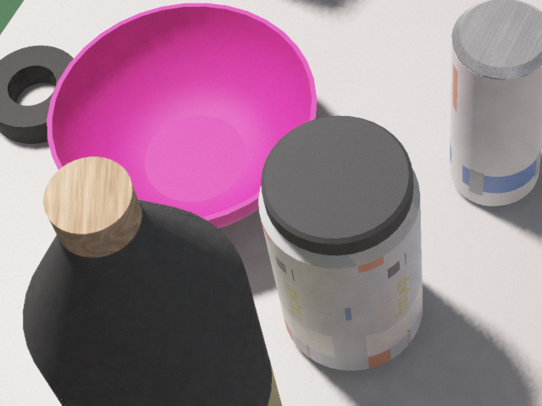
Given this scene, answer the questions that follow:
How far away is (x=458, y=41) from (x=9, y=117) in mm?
304

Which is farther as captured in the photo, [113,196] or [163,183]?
[163,183]

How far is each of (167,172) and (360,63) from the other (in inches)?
5.71

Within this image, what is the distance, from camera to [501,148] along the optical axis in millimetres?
704

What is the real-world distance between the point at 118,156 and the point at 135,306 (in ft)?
1.195

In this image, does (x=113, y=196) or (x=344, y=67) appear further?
(x=344, y=67)

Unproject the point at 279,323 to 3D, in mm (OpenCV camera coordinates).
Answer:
(5, 69, 737)

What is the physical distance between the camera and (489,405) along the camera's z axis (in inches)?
27.44

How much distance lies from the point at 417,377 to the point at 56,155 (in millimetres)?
244

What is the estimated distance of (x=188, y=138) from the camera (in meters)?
0.807

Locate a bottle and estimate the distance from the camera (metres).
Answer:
(141, 302), 0.445 metres

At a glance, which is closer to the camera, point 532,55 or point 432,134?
point 532,55

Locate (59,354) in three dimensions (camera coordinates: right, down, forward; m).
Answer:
(-0.077, 0.055, 0.465)

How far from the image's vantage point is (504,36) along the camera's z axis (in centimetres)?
65.9

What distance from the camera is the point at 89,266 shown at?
0.433 meters

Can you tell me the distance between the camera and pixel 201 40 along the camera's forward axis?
80.9 cm

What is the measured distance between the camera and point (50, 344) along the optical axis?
467mm

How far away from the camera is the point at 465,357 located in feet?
2.340
